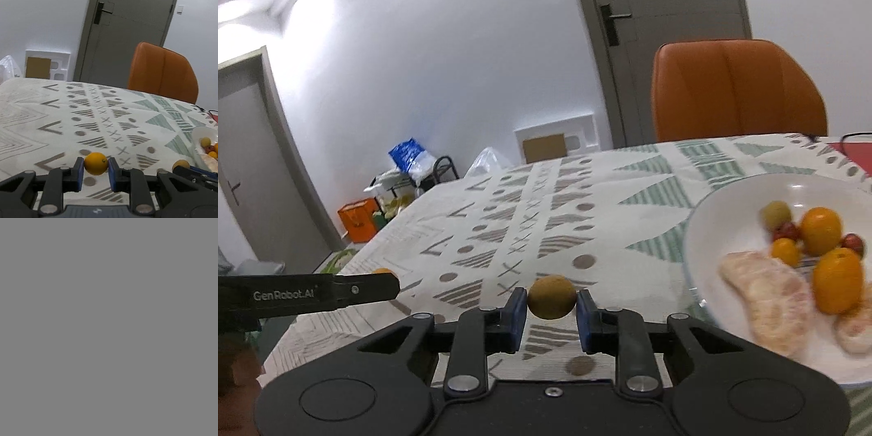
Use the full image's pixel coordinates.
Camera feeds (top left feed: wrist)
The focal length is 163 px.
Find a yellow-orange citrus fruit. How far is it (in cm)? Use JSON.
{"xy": [96, 163], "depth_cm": 13.5}
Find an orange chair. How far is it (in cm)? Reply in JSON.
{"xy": [163, 73], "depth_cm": 76.8}
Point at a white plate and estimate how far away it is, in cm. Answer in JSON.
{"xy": [205, 132], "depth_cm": 33.6}
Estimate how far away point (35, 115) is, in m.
0.29
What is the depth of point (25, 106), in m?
0.31
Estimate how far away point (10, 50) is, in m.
1.34
